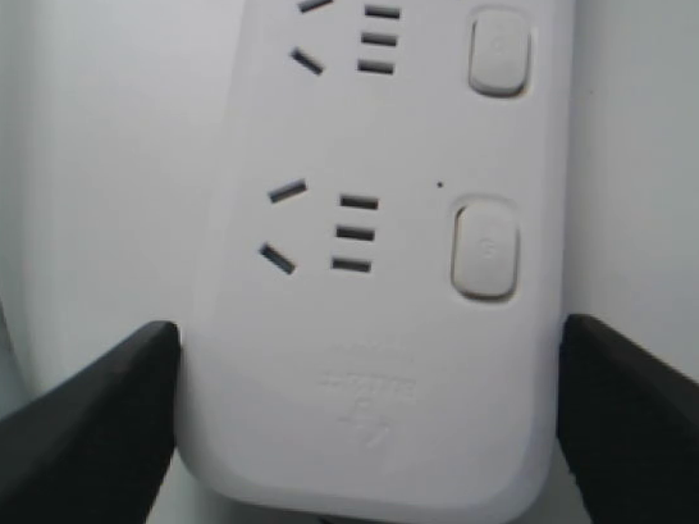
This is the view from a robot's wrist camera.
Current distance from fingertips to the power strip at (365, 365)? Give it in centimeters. approx 0.9 cm
